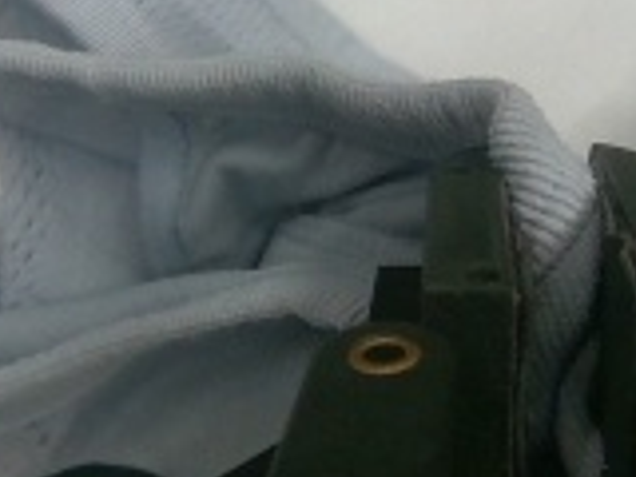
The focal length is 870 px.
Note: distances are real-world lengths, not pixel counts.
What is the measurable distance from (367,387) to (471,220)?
0.028 m

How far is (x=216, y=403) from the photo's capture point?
21.2cm

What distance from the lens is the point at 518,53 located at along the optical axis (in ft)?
0.913

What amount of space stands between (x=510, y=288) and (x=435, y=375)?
0.012m

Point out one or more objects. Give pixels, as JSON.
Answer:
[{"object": "garment", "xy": [220, 172]}]

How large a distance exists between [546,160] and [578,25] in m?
0.209

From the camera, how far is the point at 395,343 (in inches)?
2.94

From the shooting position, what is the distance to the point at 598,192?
3.82 inches

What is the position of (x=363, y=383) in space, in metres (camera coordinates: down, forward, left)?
(0.011, 0.070, -0.004)

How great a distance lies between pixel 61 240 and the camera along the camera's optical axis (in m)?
0.190

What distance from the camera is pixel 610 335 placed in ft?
0.283

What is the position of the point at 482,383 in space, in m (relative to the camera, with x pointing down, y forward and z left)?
(0.013, 0.079, -0.015)

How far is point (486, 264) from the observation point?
81mm

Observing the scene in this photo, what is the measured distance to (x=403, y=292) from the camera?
90mm

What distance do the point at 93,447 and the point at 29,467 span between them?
0.044ft
